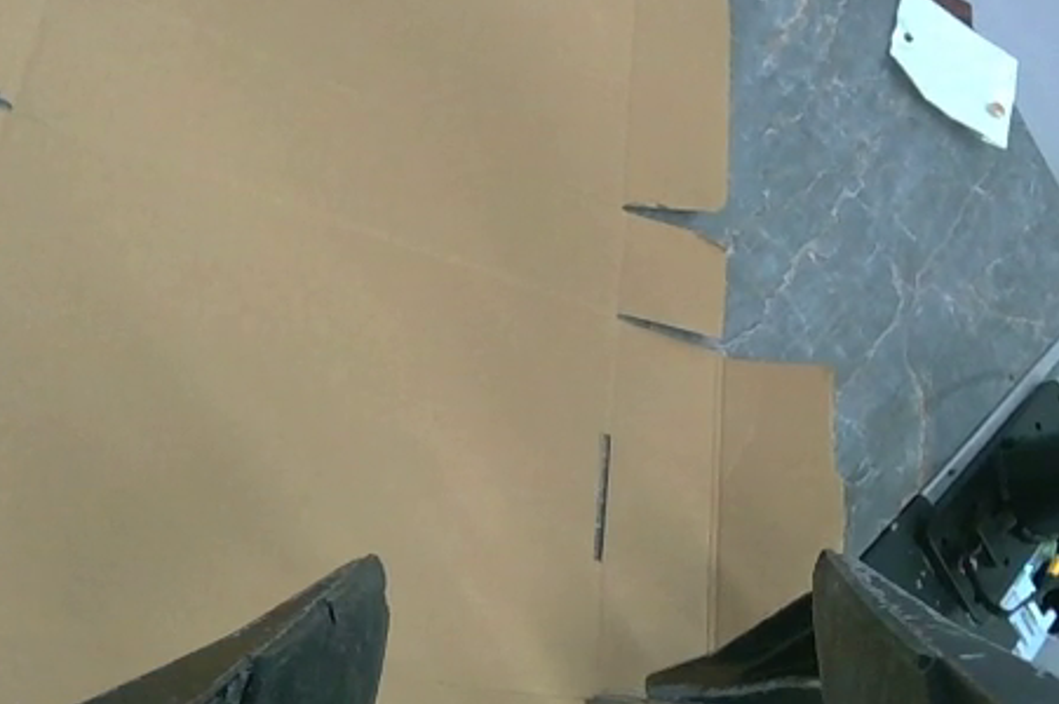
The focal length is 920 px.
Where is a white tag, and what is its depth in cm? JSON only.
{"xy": [961, 73], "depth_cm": 66.0}
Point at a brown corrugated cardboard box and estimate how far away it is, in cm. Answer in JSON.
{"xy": [299, 238], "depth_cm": 37.2}
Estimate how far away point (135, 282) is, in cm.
33.4
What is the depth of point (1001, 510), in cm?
56.7
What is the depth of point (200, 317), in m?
0.344
